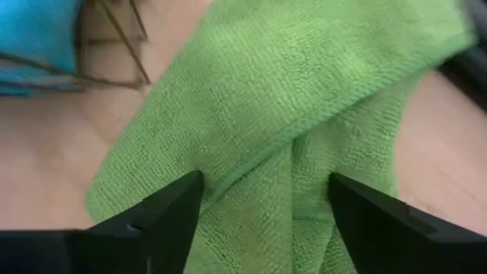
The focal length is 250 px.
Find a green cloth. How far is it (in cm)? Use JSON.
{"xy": [271, 111], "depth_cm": 10.0}
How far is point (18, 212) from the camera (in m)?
0.122
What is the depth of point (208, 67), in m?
0.111
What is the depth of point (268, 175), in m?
0.102
